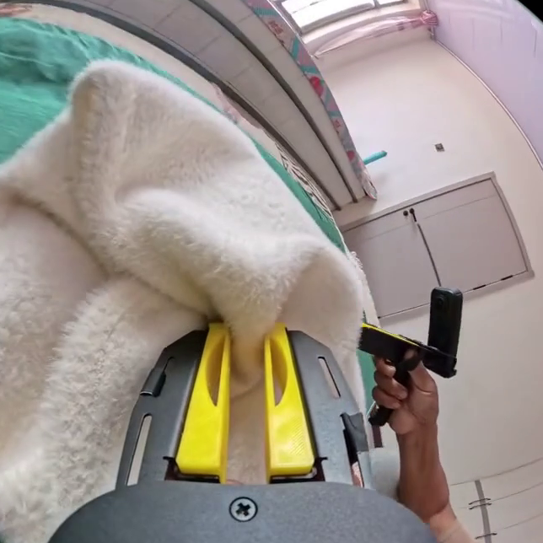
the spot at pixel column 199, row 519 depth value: 0.030 metres.
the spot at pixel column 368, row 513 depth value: 0.033 metres.
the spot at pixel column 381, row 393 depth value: 0.243 metres.
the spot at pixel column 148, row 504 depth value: 0.031 metres.
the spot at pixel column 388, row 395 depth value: 0.237 metres.
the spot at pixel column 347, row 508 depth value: 0.035 metres.
